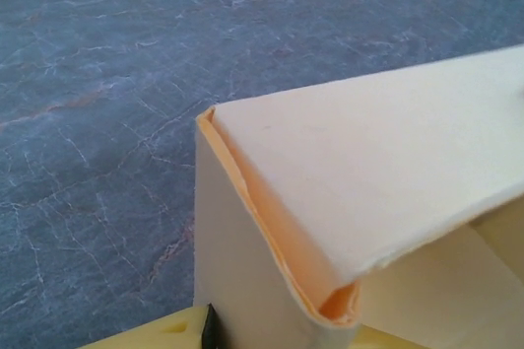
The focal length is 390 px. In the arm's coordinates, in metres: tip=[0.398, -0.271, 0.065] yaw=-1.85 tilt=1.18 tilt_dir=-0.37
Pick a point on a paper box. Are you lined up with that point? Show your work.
Paper box: at (380, 201)
Where the gripper would land if lowered vertically: (252, 325)
Gap right in the image ≈ 0.007 m
Gap up in the image ≈ -0.003 m
Image right, in the arm's axes = (cos(yaw), sin(yaw)) = (cos(-1.85), sin(-1.85)) = (-0.276, -0.961)
Image up, in the arm's axes = (-sin(yaw), cos(yaw)) = (0.961, -0.276)
Move = gap right × image right + gap up × image up = 0.007 × (-0.276, -0.961) + (-0.003) × (0.961, -0.276) = (-0.005, -0.006) m
Goal = tip + move = (0.398, -0.271) + (-0.005, -0.006) = (0.393, -0.277) m
Distance to move = √((-0.005)² + (-0.006)²) = 0.008 m
Lined up (within 0.02 m)? 0.008 < 0.02, so yes
